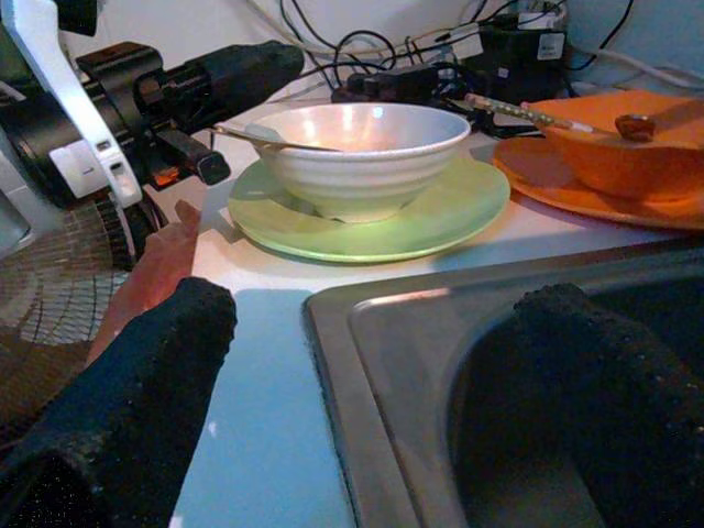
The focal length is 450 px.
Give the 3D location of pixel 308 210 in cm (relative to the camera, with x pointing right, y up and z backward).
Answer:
(-3.4, 3.8, -33.5)

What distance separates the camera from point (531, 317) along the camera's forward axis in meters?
0.098

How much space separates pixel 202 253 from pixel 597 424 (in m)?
0.272

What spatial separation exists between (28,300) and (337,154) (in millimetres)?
526

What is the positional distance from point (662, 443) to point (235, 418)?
15.5 cm

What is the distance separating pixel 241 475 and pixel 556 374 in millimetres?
120

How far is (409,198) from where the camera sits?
0.991 ft

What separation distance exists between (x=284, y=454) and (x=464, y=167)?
0.290 m

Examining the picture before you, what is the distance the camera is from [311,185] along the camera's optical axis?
11.05 inches

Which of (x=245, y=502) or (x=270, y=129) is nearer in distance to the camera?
(x=245, y=502)

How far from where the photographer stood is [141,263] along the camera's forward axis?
1.638 feet

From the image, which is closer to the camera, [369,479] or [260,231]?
[369,479]

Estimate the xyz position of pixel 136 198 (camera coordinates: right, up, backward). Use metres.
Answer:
(-0.099, 0.029, -0.202)

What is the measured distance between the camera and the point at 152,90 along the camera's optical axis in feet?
0.656

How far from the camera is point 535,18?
0.635 m

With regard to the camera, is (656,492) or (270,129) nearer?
(656,492)

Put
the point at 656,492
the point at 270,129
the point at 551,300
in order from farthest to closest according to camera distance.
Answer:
the point at 270,129 → the point at 551,300 → the point at 656,492

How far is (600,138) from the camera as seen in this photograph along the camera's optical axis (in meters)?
0.311

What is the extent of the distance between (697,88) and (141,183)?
554 mm

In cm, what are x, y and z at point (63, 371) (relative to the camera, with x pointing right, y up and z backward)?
(-37.9, -14.5, -57.5)

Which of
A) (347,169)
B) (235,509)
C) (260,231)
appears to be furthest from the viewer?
(260,231)

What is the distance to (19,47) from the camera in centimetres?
16.4

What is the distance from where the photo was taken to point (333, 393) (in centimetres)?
18.7
